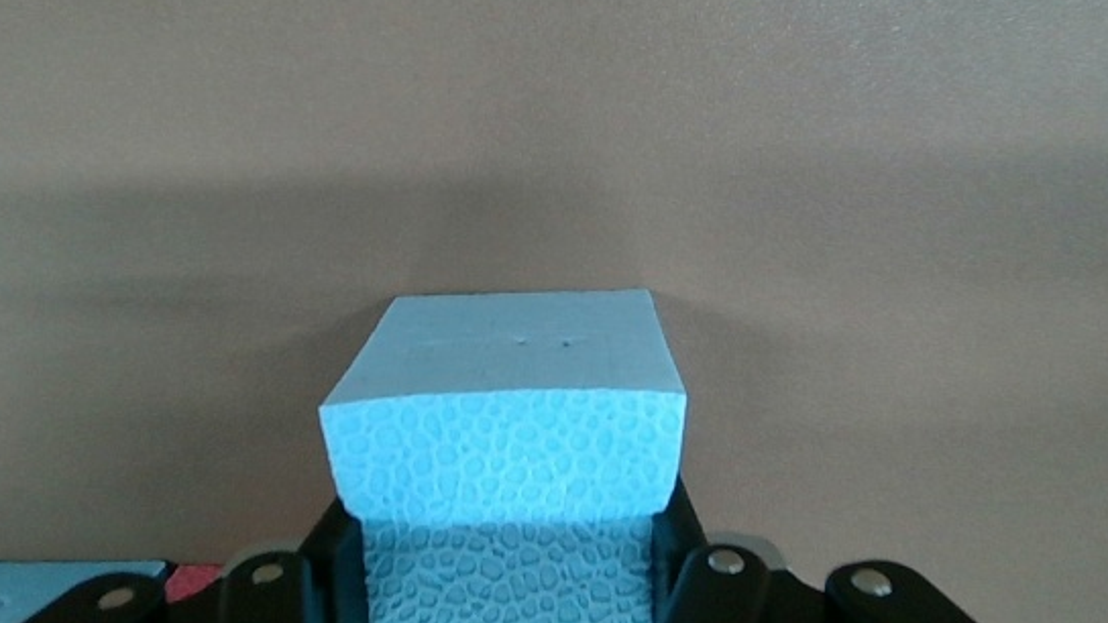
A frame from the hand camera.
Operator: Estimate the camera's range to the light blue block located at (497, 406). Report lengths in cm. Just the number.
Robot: 12.5
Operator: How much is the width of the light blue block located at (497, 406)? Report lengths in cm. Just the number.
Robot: 5.9
